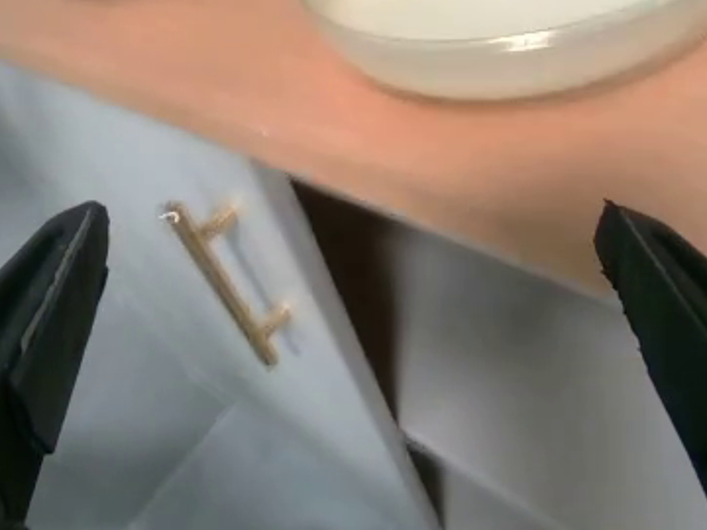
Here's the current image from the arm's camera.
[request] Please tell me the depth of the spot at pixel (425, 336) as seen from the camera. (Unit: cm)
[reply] 54.6 cm
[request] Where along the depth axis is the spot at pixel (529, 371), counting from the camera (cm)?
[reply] 50.5 cm
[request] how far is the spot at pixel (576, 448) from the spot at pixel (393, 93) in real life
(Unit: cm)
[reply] 35.8 cm
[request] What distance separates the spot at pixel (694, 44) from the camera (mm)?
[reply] 172 mm
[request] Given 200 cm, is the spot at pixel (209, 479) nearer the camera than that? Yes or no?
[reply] yes
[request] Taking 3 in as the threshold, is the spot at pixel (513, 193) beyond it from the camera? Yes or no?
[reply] yes
